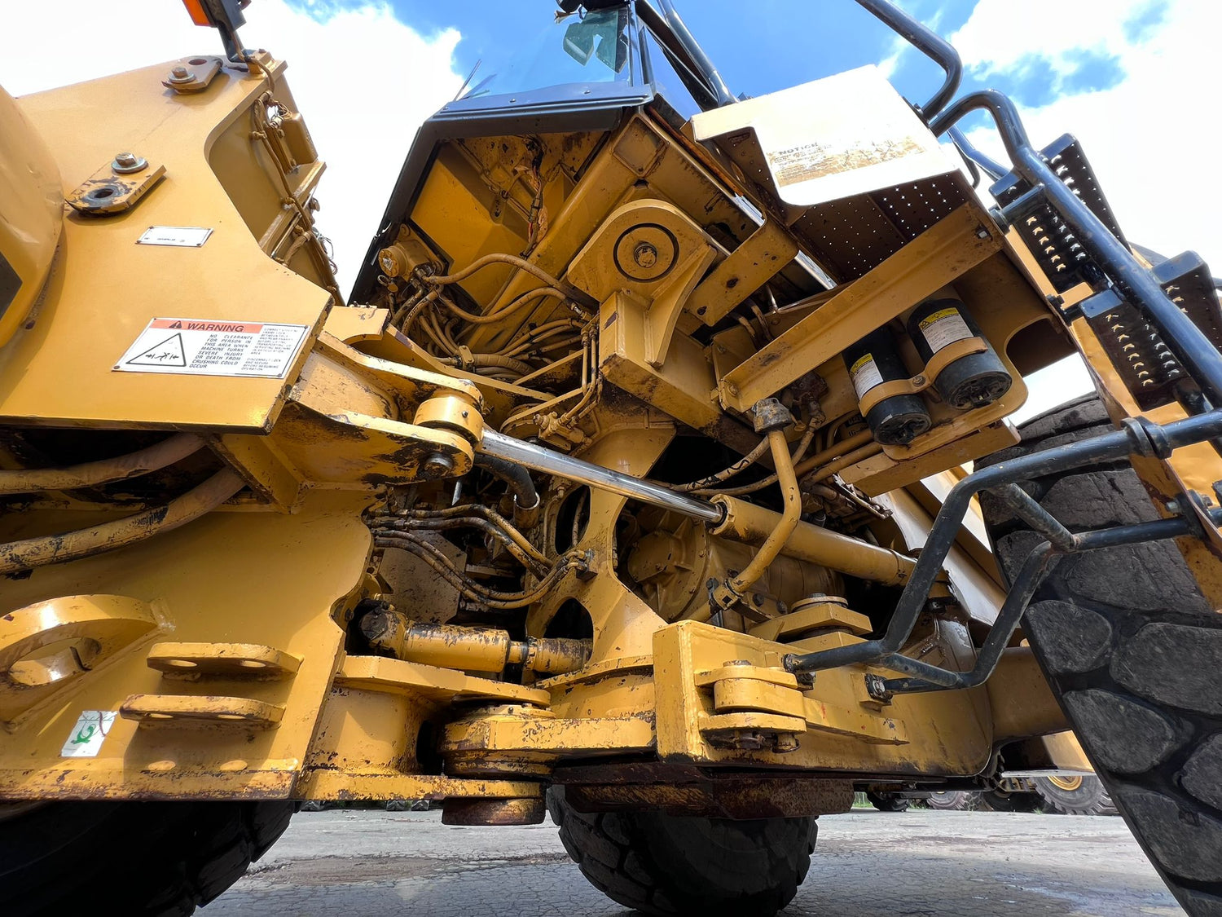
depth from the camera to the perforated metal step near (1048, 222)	4.5 ft.
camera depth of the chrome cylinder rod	4.8 ft.
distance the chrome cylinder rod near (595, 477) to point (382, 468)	1.5 ft.
